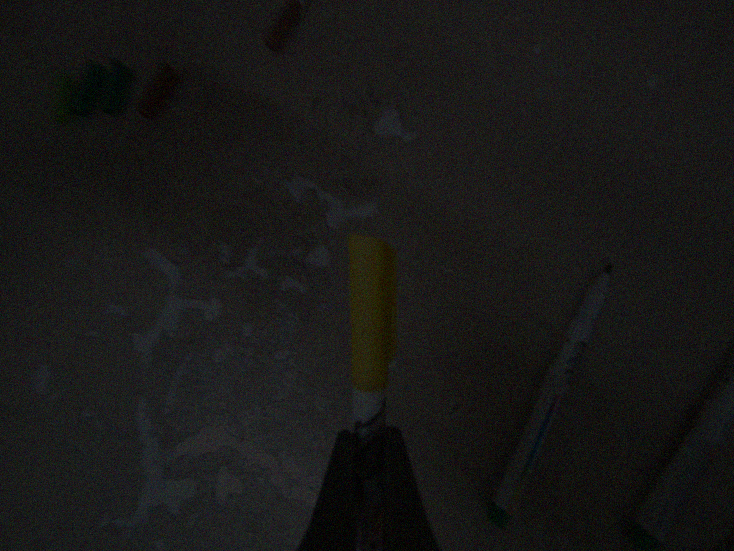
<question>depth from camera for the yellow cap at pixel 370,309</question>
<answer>87 millimeters</answer>
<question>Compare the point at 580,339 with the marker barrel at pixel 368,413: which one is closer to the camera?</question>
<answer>the marker barrel at pixel 368,413</answer>
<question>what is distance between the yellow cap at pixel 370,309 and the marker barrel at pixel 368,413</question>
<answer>28 millimeters</answer>
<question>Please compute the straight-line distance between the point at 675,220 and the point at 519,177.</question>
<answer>84 millimeters</answer>
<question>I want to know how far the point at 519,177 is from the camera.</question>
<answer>191 millimeters</answer>
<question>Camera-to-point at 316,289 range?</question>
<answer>187 millimeters</answer>
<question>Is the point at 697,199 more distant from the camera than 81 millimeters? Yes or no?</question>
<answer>yes</answer>
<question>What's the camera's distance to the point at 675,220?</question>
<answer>175 millimeters</answer>
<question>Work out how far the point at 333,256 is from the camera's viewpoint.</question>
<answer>191 millimeters</answer>
